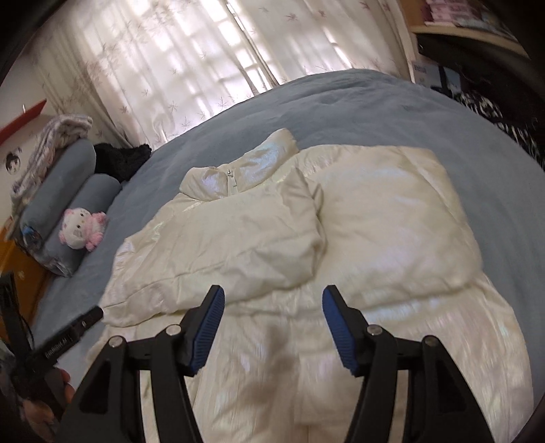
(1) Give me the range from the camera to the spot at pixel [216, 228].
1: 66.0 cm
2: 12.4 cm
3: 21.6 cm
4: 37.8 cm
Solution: 3
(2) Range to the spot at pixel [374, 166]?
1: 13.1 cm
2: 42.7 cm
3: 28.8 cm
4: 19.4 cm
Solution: 4
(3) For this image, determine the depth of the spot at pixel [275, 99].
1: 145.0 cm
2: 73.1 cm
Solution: 2
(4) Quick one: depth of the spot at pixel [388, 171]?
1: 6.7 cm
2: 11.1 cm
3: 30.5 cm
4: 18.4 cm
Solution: 4
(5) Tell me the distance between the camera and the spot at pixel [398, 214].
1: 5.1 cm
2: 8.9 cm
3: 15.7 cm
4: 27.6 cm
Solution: 3
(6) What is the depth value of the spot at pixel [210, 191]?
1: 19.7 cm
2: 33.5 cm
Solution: 2
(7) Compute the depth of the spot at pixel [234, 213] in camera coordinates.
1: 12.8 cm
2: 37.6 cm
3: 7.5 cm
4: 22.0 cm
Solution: 4
